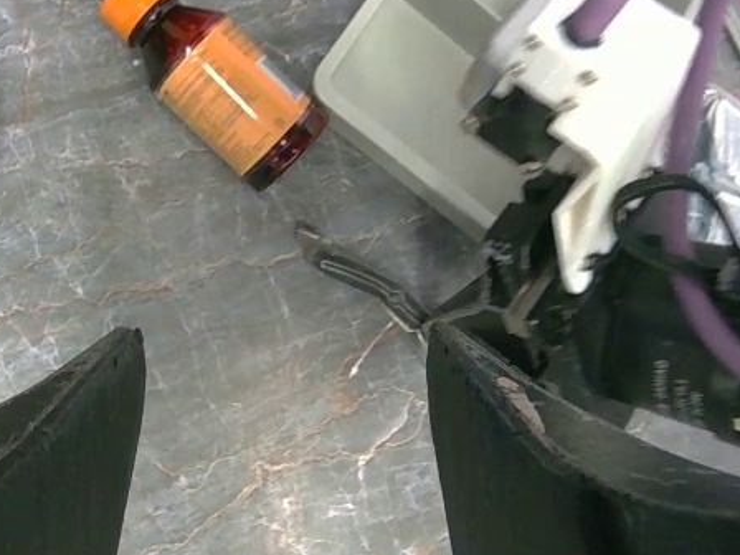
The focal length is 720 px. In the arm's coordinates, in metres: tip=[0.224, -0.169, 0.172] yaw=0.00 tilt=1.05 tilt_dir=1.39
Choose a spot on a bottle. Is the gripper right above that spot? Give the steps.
Bottle: at (225, 88)
Spot straight below the gripper: (171, 349)
Error right in the image ≈ 0.013 m
Error up in the image ≈ 0.101 m
Image right, in the arm's axes = (cos(yaw), sin(yaw)) = (cos(0.00), sin(0.00)) = (1.000, 0.000)
Image up, in the arm's axes = (-sin(yaw), cos(yaw)) = (0.000, 1.000)
Move = error right × image right + error up × image up = 0.013 × (1.000, 0.000) + 0.101 × (0.000, 1.000) = (0.013, 0.101) m
Target = tip + move = (0.224, -0.169) + (0.013, 0.101) = (0.237, -0.068) m
Length of the move = √(0.013² + 0.101²) = 0.102 m
Lined up (within 0.02 m)? 0.102 ≥ 0.02, so no
